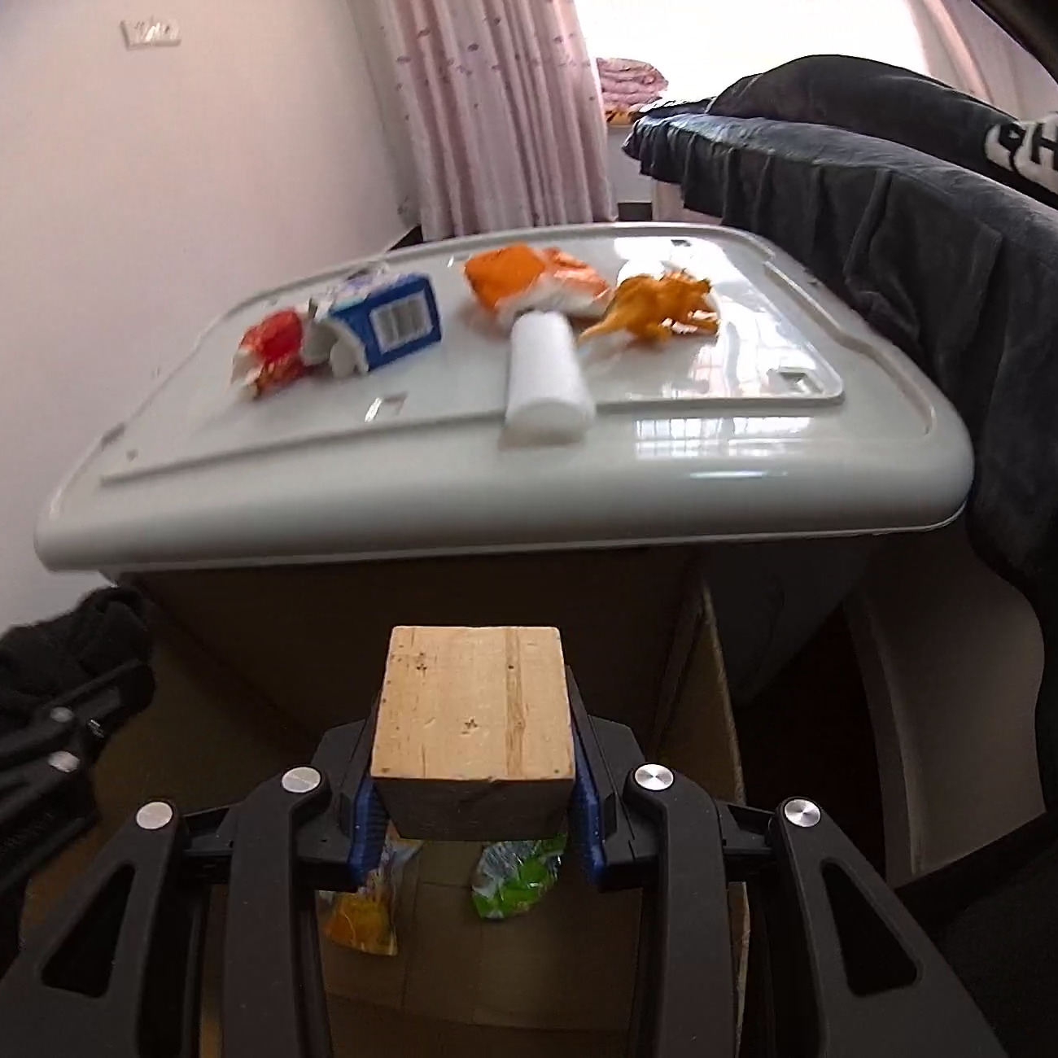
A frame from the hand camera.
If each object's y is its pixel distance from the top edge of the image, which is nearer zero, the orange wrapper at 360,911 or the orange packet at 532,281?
The orange packet
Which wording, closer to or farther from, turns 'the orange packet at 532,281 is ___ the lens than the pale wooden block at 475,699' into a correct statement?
Farther from
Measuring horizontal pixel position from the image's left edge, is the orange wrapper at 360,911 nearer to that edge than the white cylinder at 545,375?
Yes
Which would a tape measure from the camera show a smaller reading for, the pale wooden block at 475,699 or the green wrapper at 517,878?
The pale wooden block
